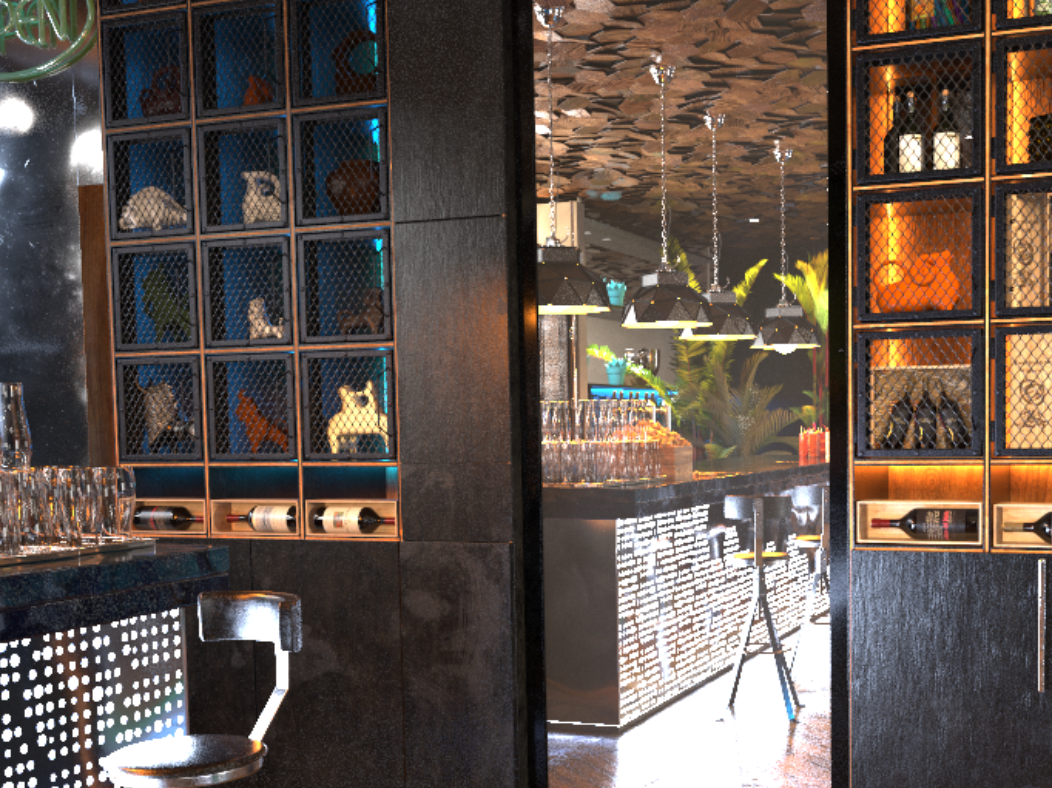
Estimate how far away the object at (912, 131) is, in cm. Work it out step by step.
Opposite edges: (911, 89), (911, 173)
Physical span ≈ 27.0 cm
Apparent span = 173 − 89 = 84 px
Focal length ≈ 1370 px
Depth = focal length × physical span / apparent span = 1370 × 27.0 / 84 = 440.4 cm
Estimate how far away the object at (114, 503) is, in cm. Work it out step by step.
Opposite edges: (113, 466), (119, 540)
Physical span ≈ 19.3 cm
Apparent span = √((119 − 113)² + (540 − 466)²) = 74 px
Depth = focal length × physical span / apparent span = 1370 × 19.3 / 74 = 357.3 cm
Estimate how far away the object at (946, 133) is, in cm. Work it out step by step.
Opposite edges: (946, 87), (946, 170)
Physical span ≈ 26.5 cm
Apparent span = 170 − 87 = 83 px
Depth = focal length × physical span / apparent span = 1370 × 26.5 / 83 = 437.4 cm
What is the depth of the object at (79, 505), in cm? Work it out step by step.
Opposite edges: (78, 466), (80, 545)
Physical span ≈ 20.1 cm
Apparent span = √((80 − 78)² + (545 − 466)²) = 79 px
Depth = focal length × physical span / apparent span = 1370 × 20.1 / 79 = 348.6 cm
